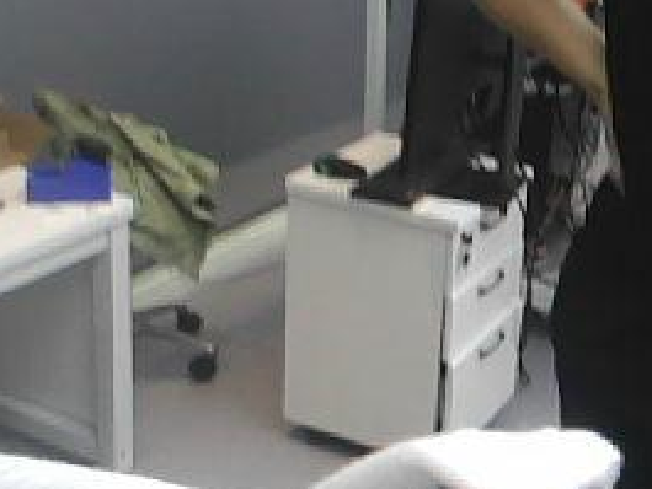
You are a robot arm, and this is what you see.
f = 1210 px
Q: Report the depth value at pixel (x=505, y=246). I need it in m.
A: ~2.65 m
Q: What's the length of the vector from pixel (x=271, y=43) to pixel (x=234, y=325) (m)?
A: ~0.83 m
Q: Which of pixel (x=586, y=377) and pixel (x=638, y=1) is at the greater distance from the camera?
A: pixel (x=586, y=377)
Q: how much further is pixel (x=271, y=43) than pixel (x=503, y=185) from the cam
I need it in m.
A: ~0.98 m
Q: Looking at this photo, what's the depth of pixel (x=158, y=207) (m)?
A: ~2.89 m
